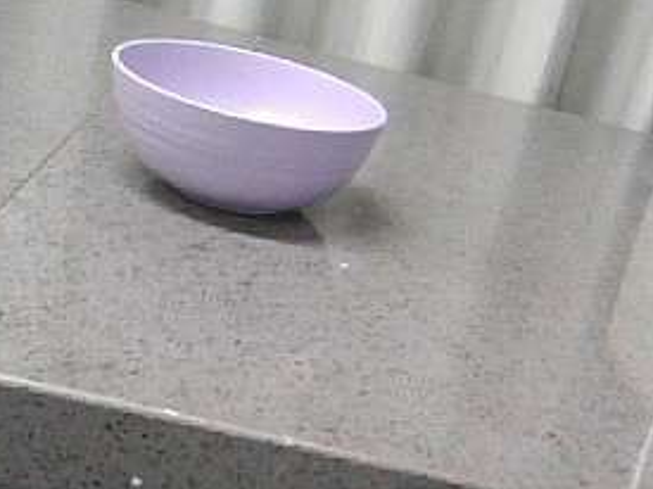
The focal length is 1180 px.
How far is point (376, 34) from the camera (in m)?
1.00
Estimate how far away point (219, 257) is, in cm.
52.5
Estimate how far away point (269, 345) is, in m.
0.46
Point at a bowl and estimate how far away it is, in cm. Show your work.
Position in the image: (250, 131)
Endpoints: (116, 104), (367, 157)
Span in the image = sqrt((367 - 116)**2 + (157 - 104)**2) = 257 px
Physical span ~ 12.0 cm
Distance from the camera = focal length * physical span / span in the image = 1180 * 12.0 / 257 = 55.1 cm
